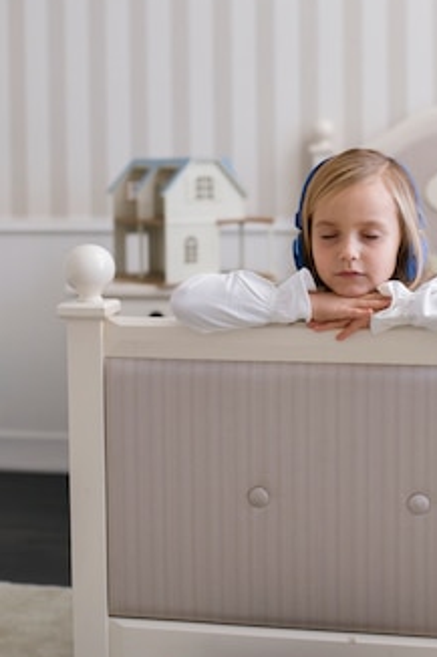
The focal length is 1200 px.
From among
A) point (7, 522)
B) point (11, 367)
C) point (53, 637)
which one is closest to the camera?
point (53, 637)

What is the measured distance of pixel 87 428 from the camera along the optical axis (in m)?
1.61

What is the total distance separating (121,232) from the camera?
9.67ft

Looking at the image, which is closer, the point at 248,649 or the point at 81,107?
the point at 248,649

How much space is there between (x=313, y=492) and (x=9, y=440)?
2.35 metres

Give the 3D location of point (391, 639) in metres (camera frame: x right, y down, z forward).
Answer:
(0.22, 0.39, 1.52)

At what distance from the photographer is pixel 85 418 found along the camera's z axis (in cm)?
162

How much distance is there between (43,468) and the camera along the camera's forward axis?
3.72m

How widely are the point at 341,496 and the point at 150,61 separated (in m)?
2.25

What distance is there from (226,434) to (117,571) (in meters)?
0.24

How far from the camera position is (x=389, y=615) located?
5.00 feet

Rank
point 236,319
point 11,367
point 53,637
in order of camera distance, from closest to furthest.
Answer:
1. point 236,319
2. point 53,637
3. point 11,367

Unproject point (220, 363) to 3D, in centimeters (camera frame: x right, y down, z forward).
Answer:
(0, 5, 156)

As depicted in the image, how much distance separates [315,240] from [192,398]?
0.28 metres

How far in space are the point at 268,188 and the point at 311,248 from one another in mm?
1795

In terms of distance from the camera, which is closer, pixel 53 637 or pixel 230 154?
pixel 53 637

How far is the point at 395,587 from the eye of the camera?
152 centimetres

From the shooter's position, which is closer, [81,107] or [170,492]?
[170,492]

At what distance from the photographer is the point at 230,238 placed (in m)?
3.47

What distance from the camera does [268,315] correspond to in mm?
1535

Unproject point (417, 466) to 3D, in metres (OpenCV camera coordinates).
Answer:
(0.25, 0.17, 1.49)

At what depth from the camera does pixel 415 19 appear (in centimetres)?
328

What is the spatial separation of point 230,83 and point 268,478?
2103 millimetres
